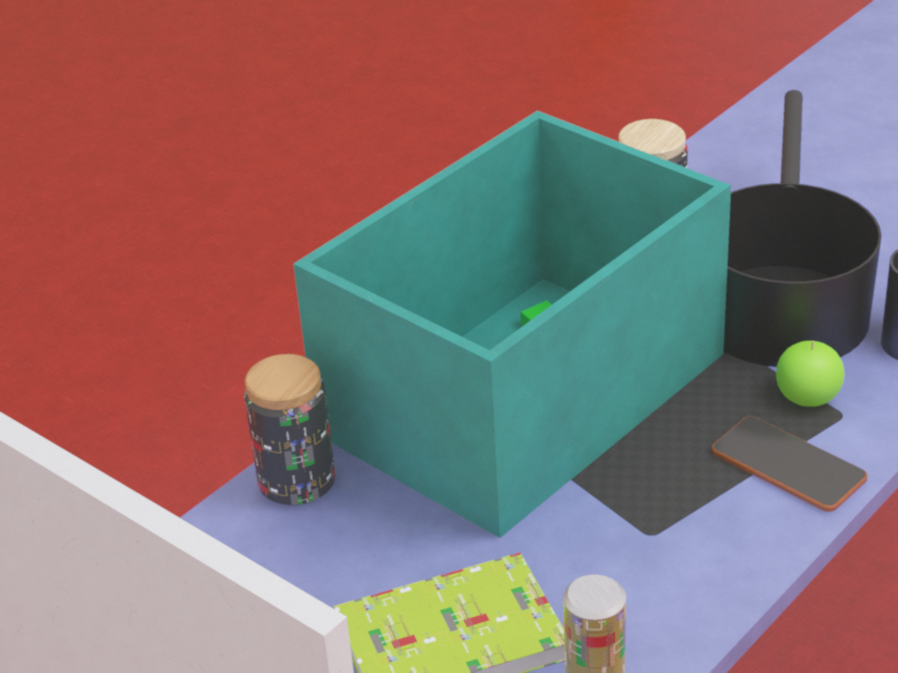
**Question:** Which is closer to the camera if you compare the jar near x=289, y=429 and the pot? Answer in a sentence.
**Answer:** I'd say the jar.

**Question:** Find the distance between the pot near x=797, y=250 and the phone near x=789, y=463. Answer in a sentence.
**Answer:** They're about 0.36 meters apart.

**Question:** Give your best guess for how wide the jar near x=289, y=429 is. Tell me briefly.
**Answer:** About 0.08 meters across.

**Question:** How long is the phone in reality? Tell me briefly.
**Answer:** 0.15 meters.

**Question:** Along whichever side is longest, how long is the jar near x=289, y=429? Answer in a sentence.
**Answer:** I'd say 0.15 meters.

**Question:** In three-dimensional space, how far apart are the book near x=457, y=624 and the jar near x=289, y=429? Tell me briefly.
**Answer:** approx 0.26 meters

